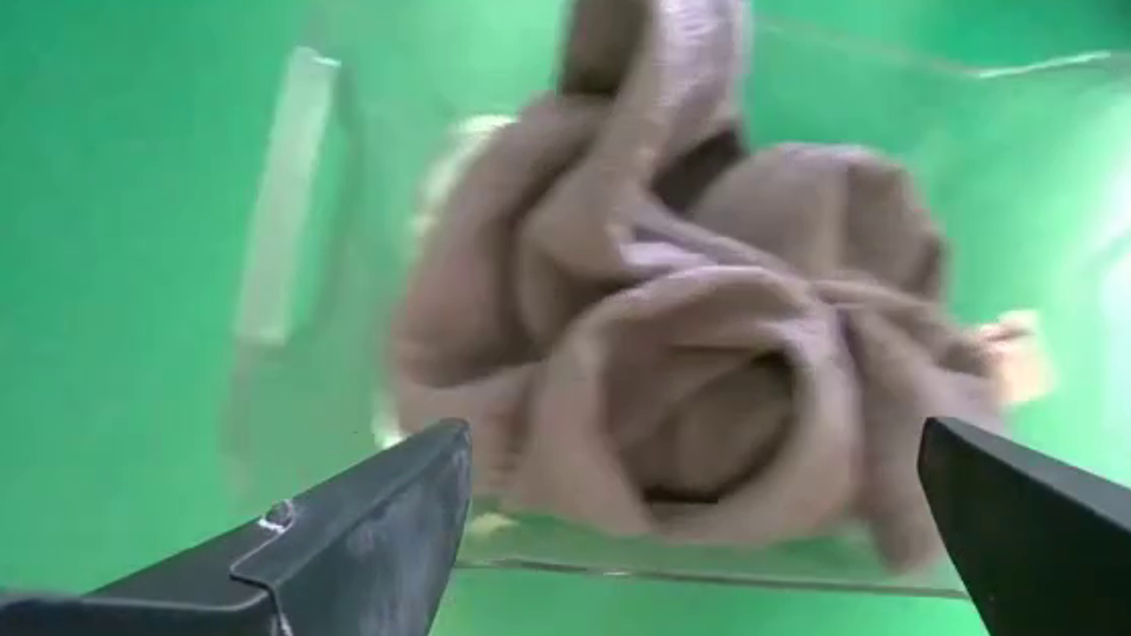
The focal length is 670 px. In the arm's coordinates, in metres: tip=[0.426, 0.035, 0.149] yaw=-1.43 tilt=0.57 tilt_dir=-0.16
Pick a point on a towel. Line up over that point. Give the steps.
Towel: at (677, 330)
Going straight down, the gripper lands at: (642, 462)
Gap right in the image ≈ 0.007 m
Gap up in the image ≈ 0.032 m
Image right, in the arm's axes = (cos(yaw), sin(yaw)) = (cos(-1.43), sin(-1.43)) = (0.140, -0.990)
Image up, in the arm's axes = (-sin(yaw), cos(yaw)) = (0.990, 0.140)
Move = gap right × image right + gap up × image up = 0.007 × (0.140, -0.990) + 0.032 × (0.990, 0.140) = (0.033, -0.002) m
New position = tip + move = (0.426, 0.035) + (0.033, -0.002) = (0.459, 0.033) m
Distance to move = √(0.033² + (-0.002)²) = 0.033 m
Already lined up (within 0.02 m)? 0.033 ≥ 0.02, so no
